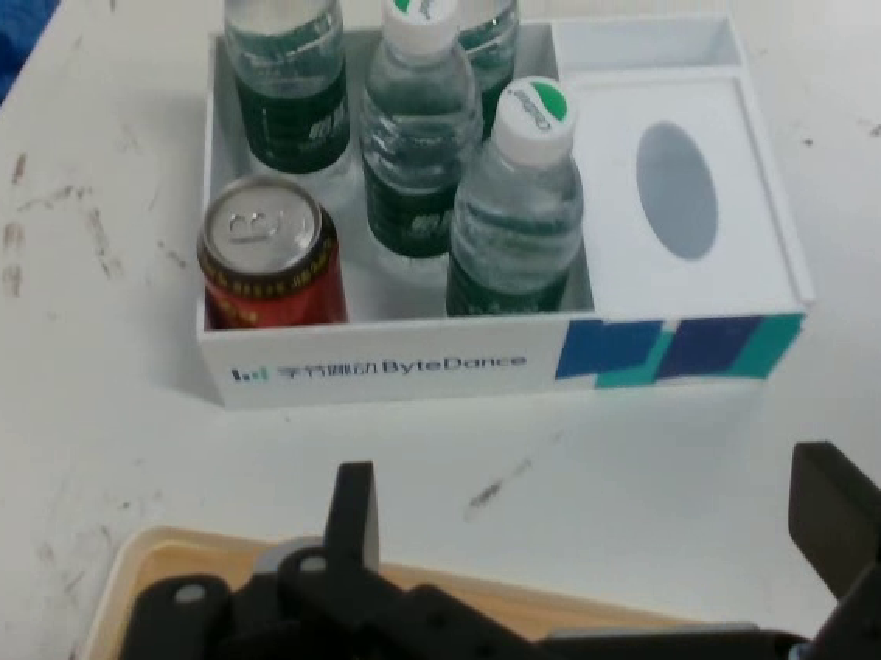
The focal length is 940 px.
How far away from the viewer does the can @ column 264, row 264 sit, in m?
Depth: 0.414 metres.
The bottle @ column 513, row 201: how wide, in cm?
That'd be about 5.3 centimetres.
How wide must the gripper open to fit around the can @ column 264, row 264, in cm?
6.2 centimetres or so.
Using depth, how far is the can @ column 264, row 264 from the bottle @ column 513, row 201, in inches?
Best guess: 4.4 inches.
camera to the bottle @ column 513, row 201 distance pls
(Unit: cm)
About 39.0 centimetres.
